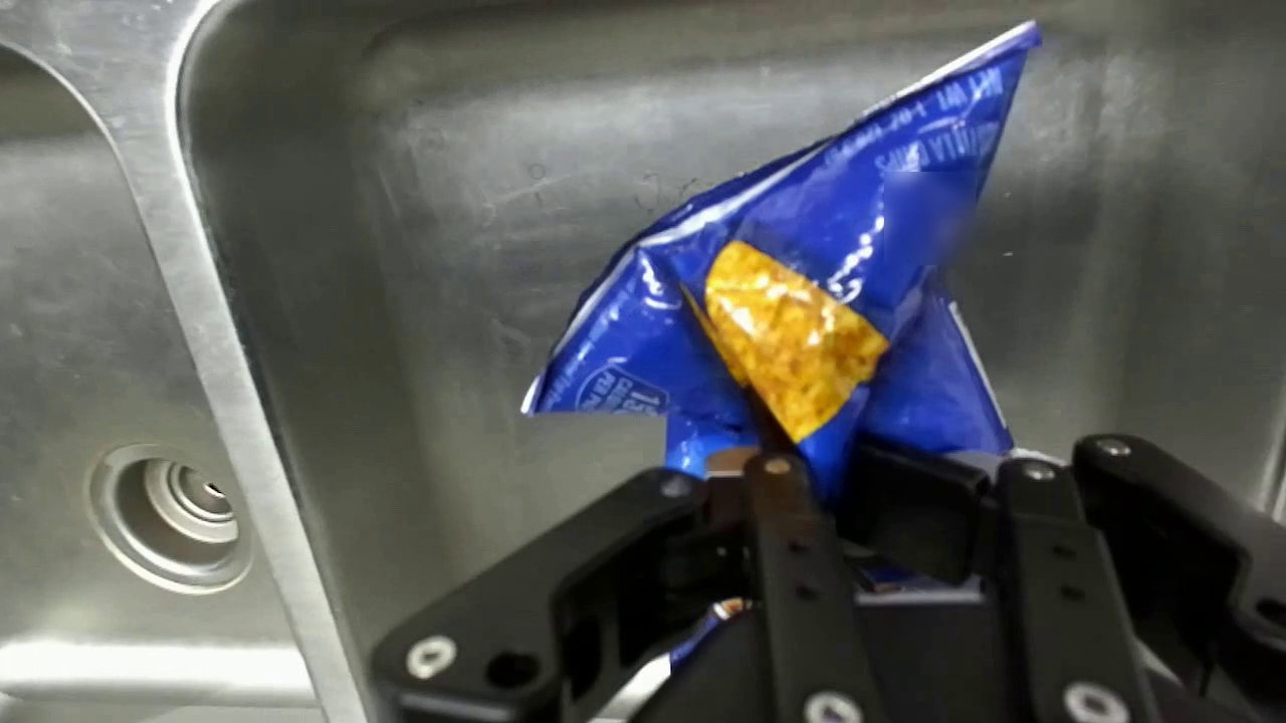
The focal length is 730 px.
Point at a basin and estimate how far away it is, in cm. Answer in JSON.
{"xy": [439, 147], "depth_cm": 35.4}
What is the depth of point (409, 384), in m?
0.388
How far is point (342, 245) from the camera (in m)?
0.330
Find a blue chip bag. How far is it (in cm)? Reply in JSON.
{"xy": [761, 294], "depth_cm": 13.4}
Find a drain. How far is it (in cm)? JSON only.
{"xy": [163, 510], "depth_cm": 50.8}
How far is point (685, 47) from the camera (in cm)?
32.3
